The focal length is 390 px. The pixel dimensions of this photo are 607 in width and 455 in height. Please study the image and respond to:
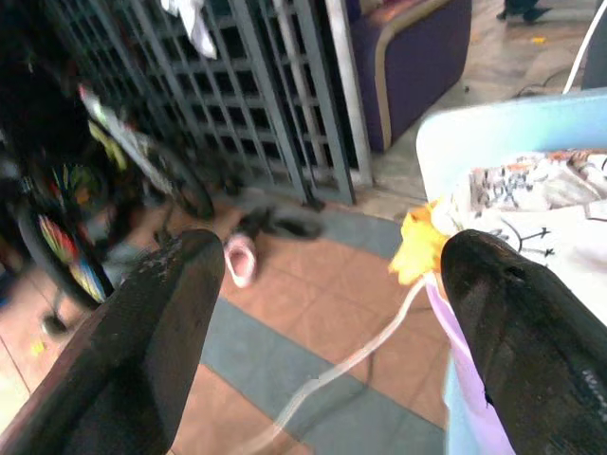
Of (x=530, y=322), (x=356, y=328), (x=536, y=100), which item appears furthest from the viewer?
(x=356, y=328)

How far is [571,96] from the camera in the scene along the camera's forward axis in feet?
1.414

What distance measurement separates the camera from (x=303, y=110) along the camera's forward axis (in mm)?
1240

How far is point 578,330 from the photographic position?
6.1 cm

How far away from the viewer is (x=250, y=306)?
1.138 m

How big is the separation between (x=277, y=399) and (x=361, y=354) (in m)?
0.233

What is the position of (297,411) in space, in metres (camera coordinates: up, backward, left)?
(-0.436, -0.886, 0.020)

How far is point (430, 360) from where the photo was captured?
0.892 meters

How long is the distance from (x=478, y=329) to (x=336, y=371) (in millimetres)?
909

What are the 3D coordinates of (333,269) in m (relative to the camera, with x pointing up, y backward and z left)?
(-0.132, -1.158, -0.084)

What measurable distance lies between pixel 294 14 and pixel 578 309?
1.183m

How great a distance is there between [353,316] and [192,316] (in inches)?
38.74

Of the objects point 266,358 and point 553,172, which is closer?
point 553,172

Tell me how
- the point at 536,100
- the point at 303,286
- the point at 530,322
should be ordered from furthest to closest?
the point at 303,286 → the point at 536,100 → the point at 530,322

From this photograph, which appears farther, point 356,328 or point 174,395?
point 356,328

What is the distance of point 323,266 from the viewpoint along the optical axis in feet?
3.865

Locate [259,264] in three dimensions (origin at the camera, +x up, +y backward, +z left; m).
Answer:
(-0.128, -1.258, 0.153)

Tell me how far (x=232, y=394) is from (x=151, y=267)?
3.242 feet

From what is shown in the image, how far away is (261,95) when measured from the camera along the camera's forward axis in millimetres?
1253

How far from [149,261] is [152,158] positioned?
1.543 meters

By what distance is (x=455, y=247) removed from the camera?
0.096 meters

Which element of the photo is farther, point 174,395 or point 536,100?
point 536,100

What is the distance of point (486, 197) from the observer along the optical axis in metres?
0.339
